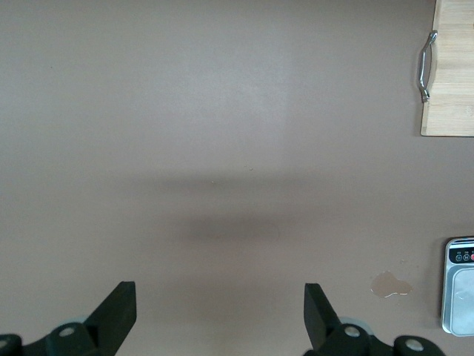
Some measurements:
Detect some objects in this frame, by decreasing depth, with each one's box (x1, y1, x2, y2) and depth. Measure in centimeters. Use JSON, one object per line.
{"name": "silver kitchen scale", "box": [441, 237, 474, 337], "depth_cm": 55.3}
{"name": "wooden tray", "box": [421, 0, 474, 136], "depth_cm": 51.0}

